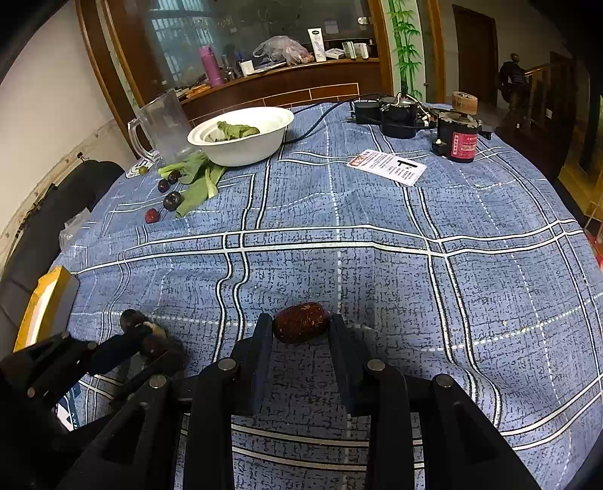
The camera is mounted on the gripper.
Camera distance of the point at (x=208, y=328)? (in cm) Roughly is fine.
15 cm
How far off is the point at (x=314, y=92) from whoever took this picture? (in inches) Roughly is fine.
30 in
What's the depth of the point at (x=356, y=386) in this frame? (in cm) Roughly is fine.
7 cm
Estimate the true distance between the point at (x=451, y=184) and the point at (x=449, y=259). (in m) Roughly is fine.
0.11 m
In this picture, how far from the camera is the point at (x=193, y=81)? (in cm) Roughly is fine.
91 cm
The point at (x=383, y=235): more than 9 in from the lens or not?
nope
